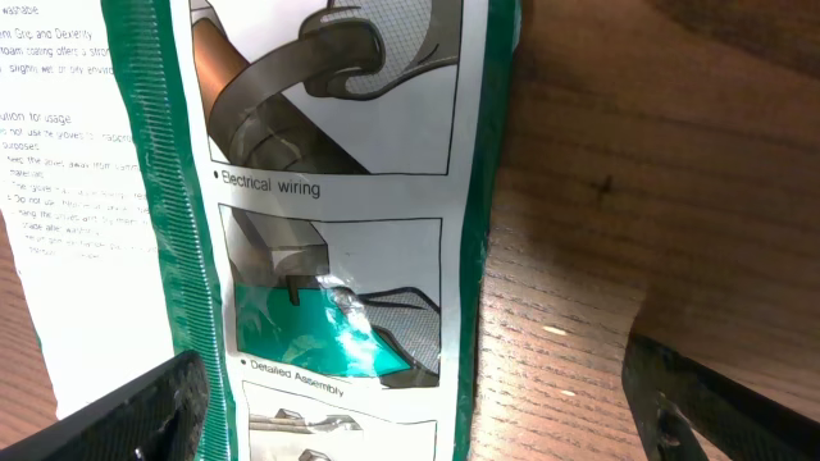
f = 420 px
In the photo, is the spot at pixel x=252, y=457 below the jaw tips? yes
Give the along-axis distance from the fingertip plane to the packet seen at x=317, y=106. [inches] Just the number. 0.5
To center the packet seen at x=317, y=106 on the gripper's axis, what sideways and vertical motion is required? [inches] left: 0.7, up: 2.3
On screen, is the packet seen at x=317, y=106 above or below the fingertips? above
